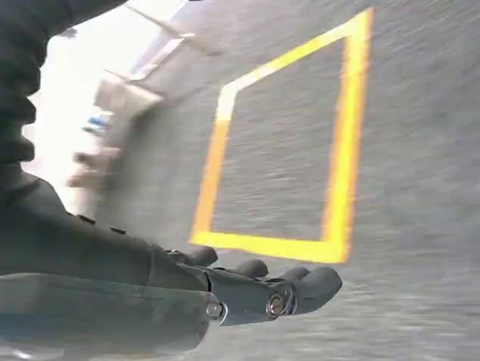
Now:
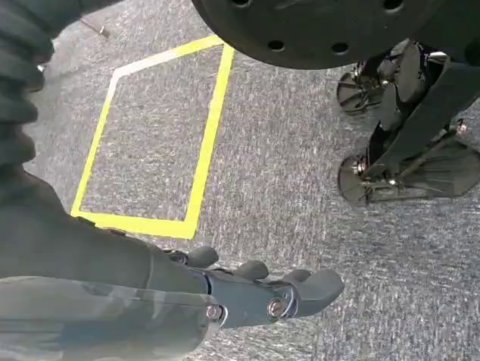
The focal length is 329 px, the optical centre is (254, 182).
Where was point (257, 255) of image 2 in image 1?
[424, 280]
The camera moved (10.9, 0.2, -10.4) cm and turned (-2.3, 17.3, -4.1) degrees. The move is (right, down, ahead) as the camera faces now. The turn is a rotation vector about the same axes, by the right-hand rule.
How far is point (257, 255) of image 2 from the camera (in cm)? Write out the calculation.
In image 1: (424, 280)
Lens distortion: small
With the camera's turn undone = (424, 280) rotated by (2.3, -17.3, 4.1) degrees = (305, 264)
Disparity in x = 305 − 257 = 48 px
Pixels from centre = 305 − 254 = 51 px
Depth = (focal length × move right − pixels from centre × move ahead) / disparity = (329 × 10.9 − 51 × (-10.4)) / 48 = (3586.1 − (-530.4)) / 48 = 4116.5 / 48 = 85.8 cm
